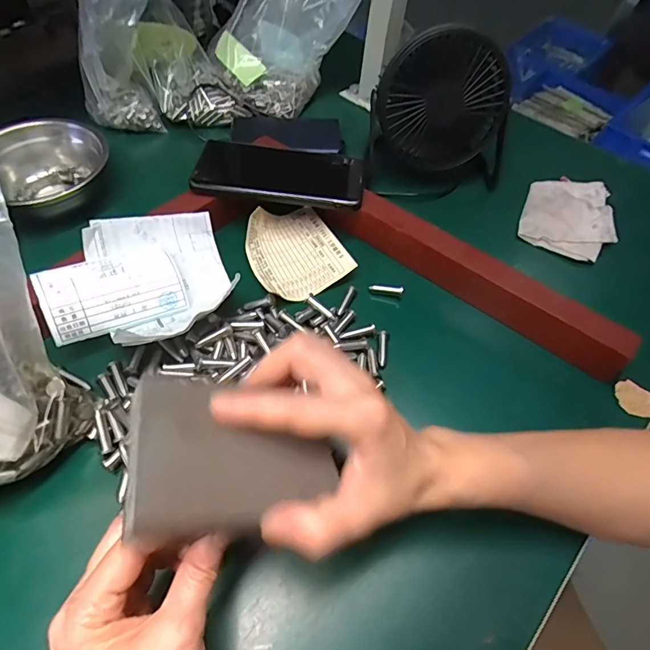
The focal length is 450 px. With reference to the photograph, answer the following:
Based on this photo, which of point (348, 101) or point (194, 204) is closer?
point (194, 204)

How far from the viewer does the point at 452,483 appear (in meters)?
0.242

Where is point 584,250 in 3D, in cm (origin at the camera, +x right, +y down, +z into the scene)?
(25.2, -7.2, 43.3)

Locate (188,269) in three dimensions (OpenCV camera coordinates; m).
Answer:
(-0.121, -0.049, 0.396)

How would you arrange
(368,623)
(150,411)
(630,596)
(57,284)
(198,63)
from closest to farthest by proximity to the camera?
(150,411)
(368,623)
(57,284)
(630,596)
(198,63)

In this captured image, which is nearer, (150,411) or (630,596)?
(150,411)

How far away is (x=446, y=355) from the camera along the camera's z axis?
0.433m

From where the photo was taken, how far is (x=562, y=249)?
1.433 ft

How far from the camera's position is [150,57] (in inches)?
20.17

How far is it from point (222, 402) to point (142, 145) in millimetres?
440

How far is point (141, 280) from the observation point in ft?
1.153

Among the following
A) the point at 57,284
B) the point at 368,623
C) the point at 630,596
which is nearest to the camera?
the point at 368,623

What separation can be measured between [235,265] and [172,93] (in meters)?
0.266

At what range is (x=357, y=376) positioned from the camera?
0.238 m

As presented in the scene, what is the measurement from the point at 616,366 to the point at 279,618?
0.295 metres

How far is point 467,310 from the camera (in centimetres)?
40.3

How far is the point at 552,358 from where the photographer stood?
1.220ft

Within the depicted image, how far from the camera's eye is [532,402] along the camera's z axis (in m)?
0.397

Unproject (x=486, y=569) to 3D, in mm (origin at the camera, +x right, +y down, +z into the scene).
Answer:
(99, 150, 273)

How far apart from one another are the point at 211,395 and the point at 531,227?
38.3cm

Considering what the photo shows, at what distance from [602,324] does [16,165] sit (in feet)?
1.770

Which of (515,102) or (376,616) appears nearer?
(376,616)

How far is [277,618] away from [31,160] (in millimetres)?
462
